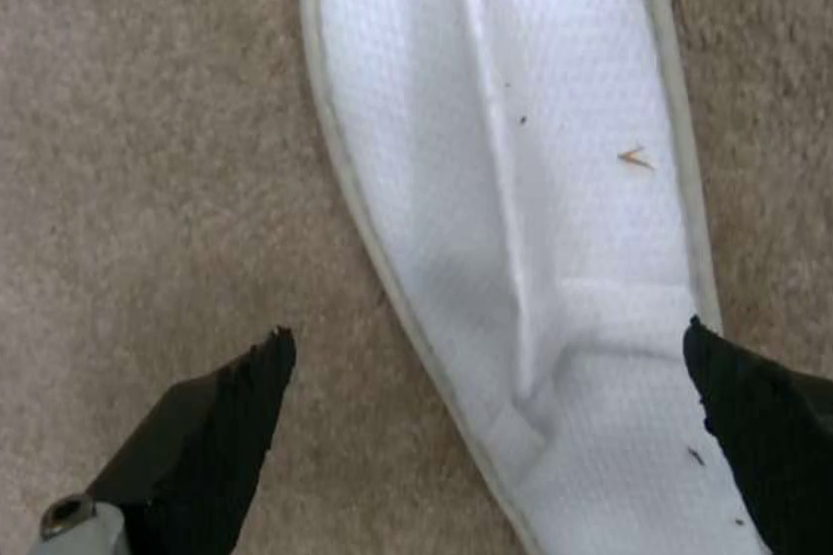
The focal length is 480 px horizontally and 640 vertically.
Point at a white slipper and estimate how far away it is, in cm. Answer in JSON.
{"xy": [570, 287], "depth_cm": 16.3}
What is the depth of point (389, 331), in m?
0.195
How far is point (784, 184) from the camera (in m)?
0.154
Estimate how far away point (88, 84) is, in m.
0.197
